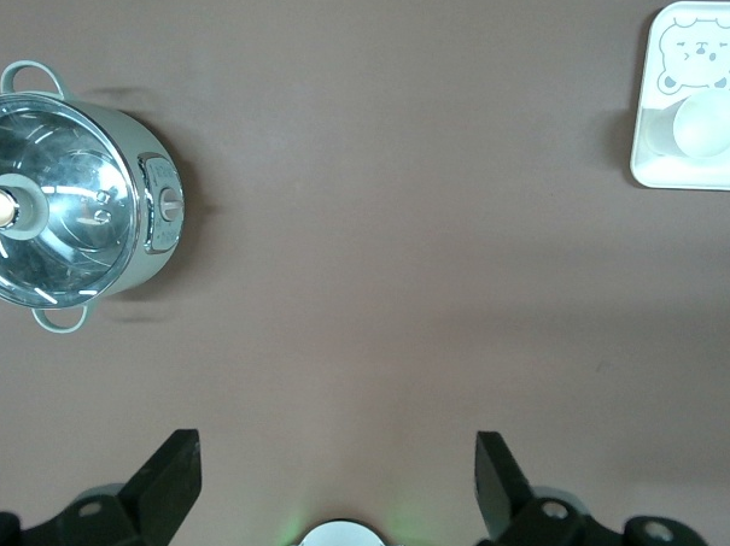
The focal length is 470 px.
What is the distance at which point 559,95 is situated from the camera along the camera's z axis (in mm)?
601

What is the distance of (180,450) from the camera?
0.438 feet

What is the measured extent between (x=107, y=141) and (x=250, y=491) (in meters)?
0.55

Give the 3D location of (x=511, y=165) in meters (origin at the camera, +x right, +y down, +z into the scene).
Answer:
(0.194, -0.142, 0.621)

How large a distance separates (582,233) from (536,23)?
0.28 metres

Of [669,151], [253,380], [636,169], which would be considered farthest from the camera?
[253,380]

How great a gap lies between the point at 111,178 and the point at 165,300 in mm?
185

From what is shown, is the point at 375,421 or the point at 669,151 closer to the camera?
the point at 669,151

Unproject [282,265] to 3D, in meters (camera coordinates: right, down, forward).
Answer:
(-0.116, -0.010, 0.663)

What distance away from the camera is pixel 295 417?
2.315 ft

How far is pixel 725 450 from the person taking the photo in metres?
0.68

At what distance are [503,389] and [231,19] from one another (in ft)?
2.06

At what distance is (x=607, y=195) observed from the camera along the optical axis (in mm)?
621

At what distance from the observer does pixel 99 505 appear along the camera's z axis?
105 millimetres

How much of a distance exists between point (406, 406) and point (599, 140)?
454 millimetres

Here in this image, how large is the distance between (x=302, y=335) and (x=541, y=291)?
0.34 metres

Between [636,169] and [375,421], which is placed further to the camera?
[375,421]

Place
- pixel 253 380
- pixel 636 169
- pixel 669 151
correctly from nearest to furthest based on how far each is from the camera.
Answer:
pixel 669 151 < pixel 636 169 < pixel 253 380

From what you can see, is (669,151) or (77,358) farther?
(77,358)

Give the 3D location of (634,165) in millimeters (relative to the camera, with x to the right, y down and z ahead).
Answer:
(348, -139, 601)

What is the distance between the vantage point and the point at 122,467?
29.08 inches

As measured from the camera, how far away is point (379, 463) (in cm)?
71.2

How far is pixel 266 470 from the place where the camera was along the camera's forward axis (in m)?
0.72
